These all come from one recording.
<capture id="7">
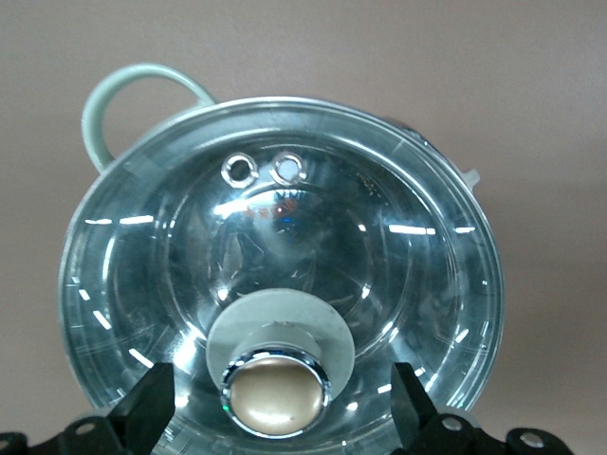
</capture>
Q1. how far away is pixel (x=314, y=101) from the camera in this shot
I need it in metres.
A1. 0.170 metres.

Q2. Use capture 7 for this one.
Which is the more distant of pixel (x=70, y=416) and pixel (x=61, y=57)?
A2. Pixel (x=70, y=416).

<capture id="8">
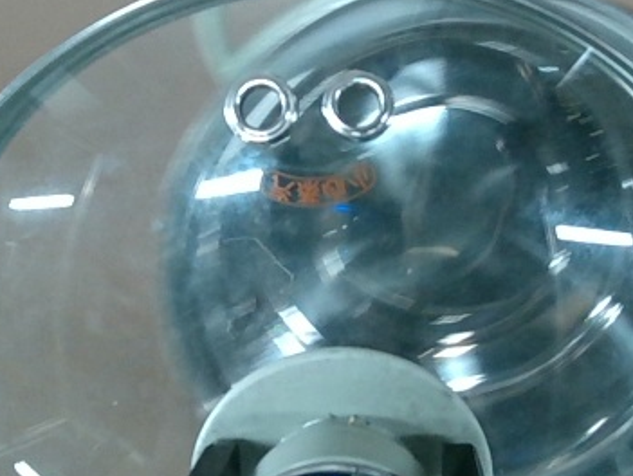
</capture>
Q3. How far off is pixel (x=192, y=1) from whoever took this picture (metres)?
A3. 0.168 metres.

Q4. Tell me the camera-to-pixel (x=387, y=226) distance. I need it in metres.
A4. 0.264 metres.

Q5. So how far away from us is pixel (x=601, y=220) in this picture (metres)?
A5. 0.217 metres.

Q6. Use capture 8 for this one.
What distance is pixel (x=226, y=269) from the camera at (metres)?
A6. 0.263 metres.

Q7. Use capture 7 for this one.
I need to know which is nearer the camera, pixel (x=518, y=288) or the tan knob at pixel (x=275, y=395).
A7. The tan knob at pixel (x=275, y=395).

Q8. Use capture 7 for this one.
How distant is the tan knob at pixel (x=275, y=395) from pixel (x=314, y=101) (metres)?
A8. 0.129 metres.

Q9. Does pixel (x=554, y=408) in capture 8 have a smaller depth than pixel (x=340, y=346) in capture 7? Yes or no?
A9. No.

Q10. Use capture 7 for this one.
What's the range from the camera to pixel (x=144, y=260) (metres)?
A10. 0.218 metres.

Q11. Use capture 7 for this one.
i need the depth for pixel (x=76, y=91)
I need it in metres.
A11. 0.288 metres.

